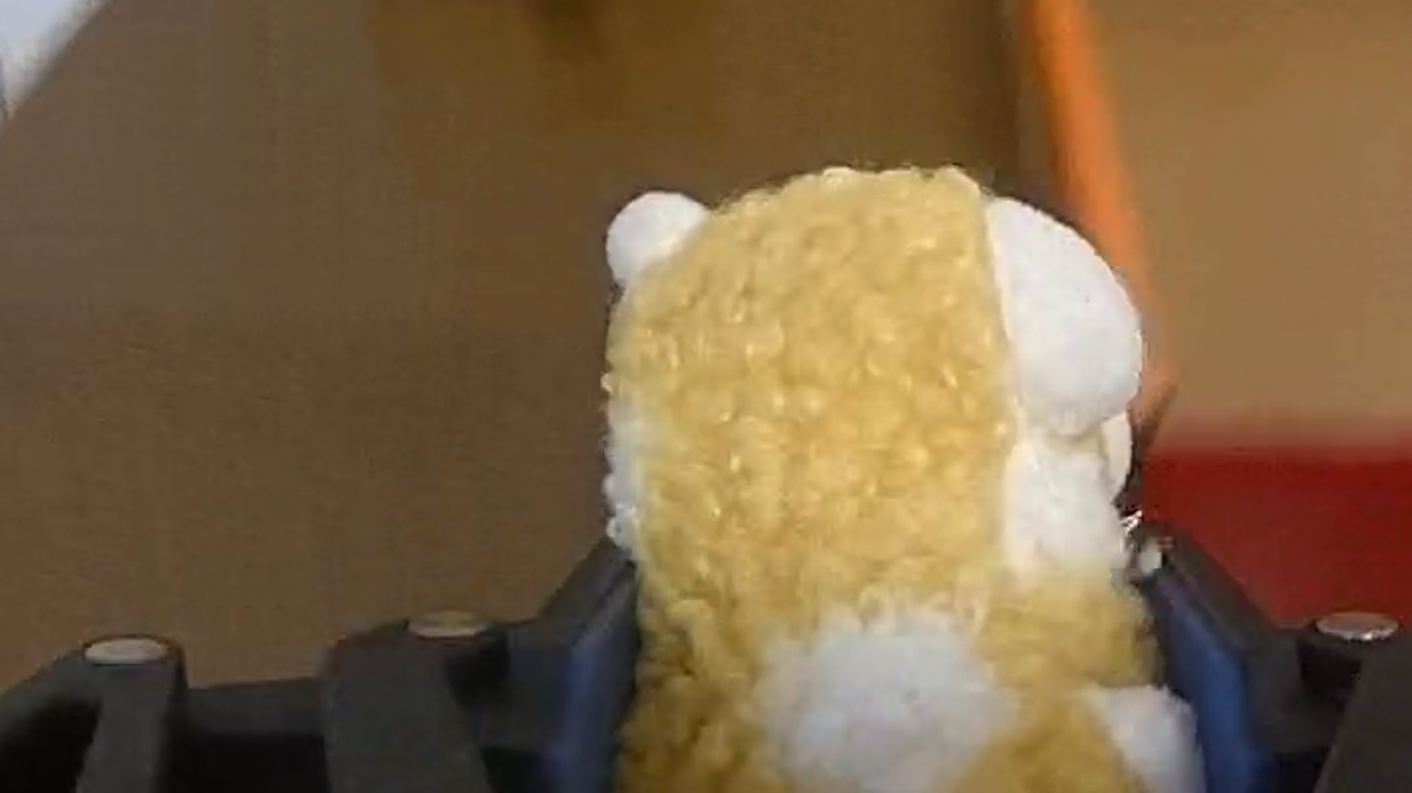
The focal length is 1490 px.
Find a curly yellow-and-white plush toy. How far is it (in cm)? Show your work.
Location: (882, 517)
Endpoints: (634, 572), (1133, 567)
Apparent size = √((1133 - 634)² + (572 - 567)²) = 499 px
Physical size ≈ 4.4 cm
Depth = focal length × physical size / apparent size = 1490 × 4.4 / 499 = 13.1 cm
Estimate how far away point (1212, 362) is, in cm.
30.8
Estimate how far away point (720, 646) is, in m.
0.120
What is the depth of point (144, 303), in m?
0.316
